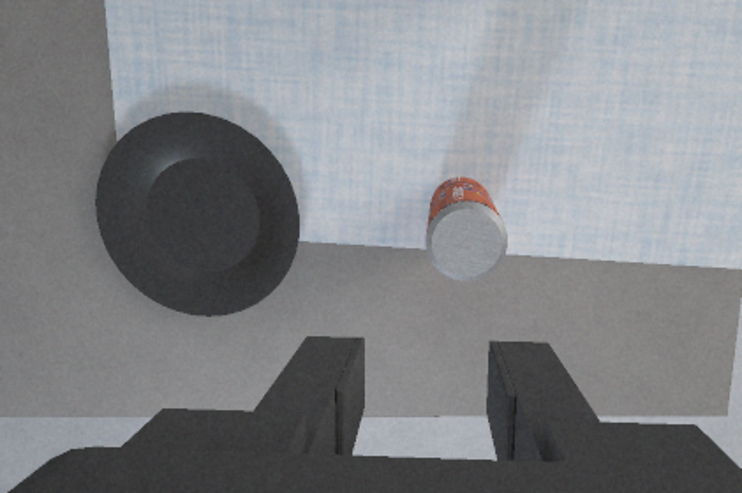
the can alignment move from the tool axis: right: 0.9 in and up: 0.4 in
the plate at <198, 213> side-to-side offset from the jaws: left: 8.2 in
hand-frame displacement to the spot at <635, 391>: right: 7.7 in, down: 6.3 in and forward: 14.2 in
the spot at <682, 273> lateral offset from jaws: right: 8.9 in
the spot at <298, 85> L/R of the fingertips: left
